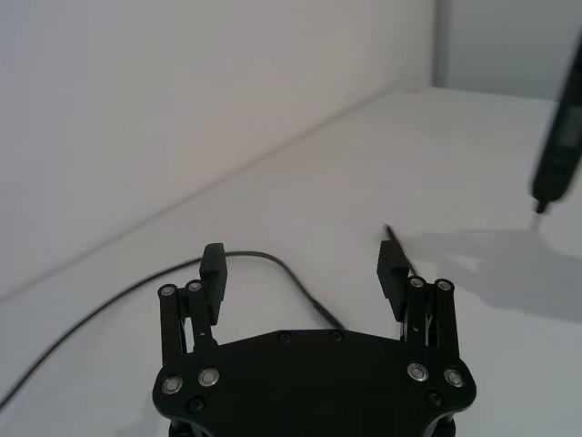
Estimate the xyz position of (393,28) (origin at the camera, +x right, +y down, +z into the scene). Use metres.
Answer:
(0.199, -0.369, 0.685)

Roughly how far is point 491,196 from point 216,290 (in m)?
0.362

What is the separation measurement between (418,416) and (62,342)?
1.017ft

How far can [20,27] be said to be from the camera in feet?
0.939

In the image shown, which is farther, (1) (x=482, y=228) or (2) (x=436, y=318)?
(1) (x=482, y=228)

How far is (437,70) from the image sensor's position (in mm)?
823

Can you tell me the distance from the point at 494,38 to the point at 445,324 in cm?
78.4

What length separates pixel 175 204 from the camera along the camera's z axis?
18.15 inches

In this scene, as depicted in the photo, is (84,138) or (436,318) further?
(84,138)

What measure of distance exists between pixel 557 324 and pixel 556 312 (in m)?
0.012

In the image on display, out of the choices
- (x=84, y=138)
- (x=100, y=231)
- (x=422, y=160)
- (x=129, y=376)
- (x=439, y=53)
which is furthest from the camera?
(x=439, y=53)

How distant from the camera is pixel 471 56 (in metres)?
0.752

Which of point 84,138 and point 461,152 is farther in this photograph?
point 461,152

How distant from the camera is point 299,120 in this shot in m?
0.582

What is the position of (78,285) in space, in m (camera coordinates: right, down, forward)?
(-0.211, 0.065, 0.354)

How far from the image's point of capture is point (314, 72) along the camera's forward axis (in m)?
0.564

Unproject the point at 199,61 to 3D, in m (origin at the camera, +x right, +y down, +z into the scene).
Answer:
(-0.104, -0.181, 0.407)

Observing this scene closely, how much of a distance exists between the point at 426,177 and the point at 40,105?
42.6 centimetres

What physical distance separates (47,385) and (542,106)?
76.6cm

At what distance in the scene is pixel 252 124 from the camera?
0.505m

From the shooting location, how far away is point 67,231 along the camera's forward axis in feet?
1.235

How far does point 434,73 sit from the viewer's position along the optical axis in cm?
83.6

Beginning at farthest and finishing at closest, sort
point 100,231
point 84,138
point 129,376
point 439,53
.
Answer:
point 439,53 → point 100,231 → point 84,138 → point 129,376
